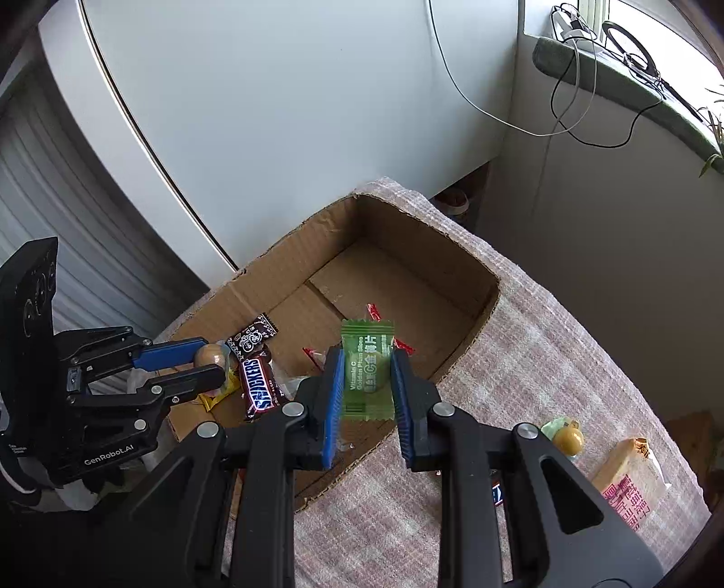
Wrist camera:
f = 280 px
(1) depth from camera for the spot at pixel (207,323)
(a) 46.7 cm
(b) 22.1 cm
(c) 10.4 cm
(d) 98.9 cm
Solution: (b) 22.1 cm
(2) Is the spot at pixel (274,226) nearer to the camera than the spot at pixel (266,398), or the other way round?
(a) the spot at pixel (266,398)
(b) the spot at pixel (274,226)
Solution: (a) the spot at pixel (266,398)
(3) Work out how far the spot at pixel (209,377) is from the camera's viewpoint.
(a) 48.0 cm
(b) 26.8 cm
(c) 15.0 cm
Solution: (c) 15.0 cm
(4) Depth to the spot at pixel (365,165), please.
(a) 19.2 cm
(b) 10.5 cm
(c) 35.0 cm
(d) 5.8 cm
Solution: (c) 35.0 cm
